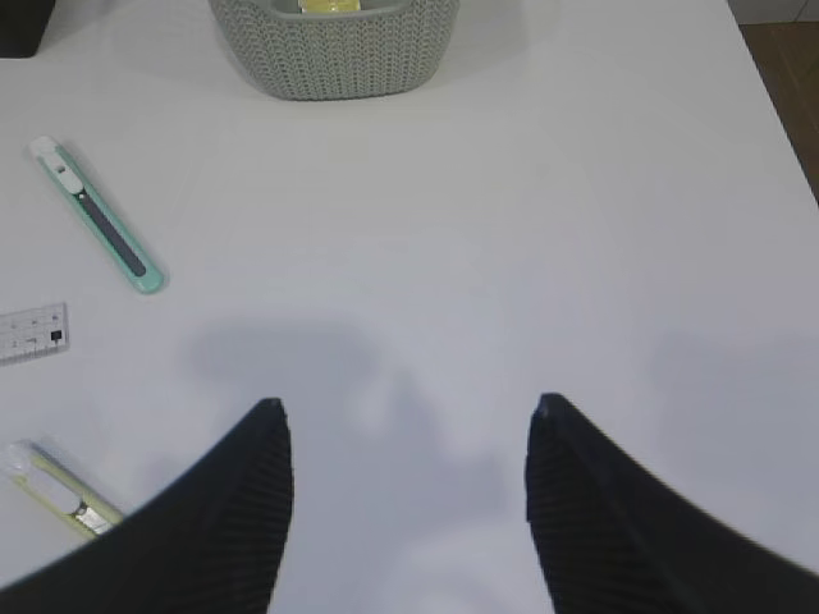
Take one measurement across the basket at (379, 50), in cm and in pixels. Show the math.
Actual size ~ 12.6 cm
Edges: (233, 50), (444, 50)
Size in pixels = 444 - 233 = 211 px
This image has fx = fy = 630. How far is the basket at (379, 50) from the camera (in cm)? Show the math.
Depth = focal length * actual size / size in pixels = 630 * 12.6 / 211 = 37.6 cm
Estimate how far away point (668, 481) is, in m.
0.300
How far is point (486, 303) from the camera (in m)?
0.342
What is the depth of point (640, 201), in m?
0.374
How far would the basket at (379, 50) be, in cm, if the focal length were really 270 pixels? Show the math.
Depth = focal length * actual size / size in pixels = 270 * 12.6 / 211 = 16.1 cm
